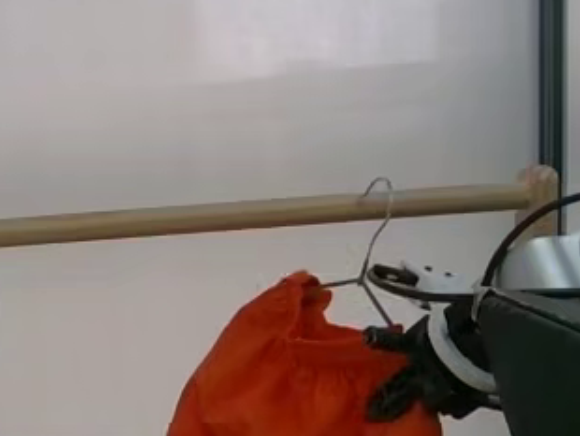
pixel <257, 347> or pixel <442, 298> nearer camera = Pixel <442, 298>.
Euclidean pixel <275, 403>–pixel <442, 298> = 160 mm.
far object pixel <526, 49> vs pixel <275, 403> = Pixel <526, 49>.
measured depth of pixel <406, 276> = 538 mm.
